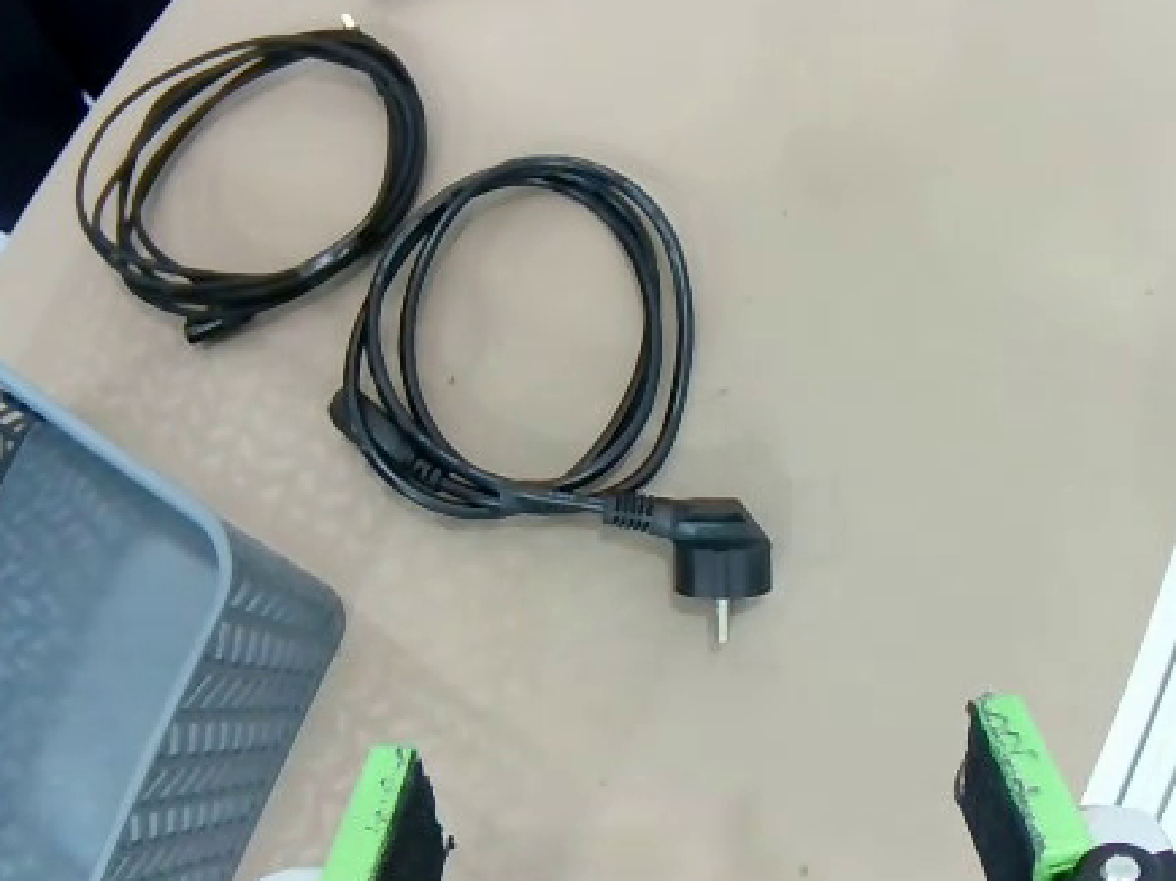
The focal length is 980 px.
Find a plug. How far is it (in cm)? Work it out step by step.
Pixel: (720, 566)
Opposite edges: (673, 568), (741, 506)
Size in the image = √((741 − 673)² + (568 − 506)²) = 92 px
Real size ≈ 3.5 cm
Depth = focal length × real size ÷ size in the image = 980 × 3.5 ÷ 92 = 37.3 cm
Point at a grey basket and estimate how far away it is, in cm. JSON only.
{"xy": [109, 660], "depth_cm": 37.4}
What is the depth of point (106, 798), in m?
0.357
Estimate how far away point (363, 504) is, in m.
0.397
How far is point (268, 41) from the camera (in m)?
0.431
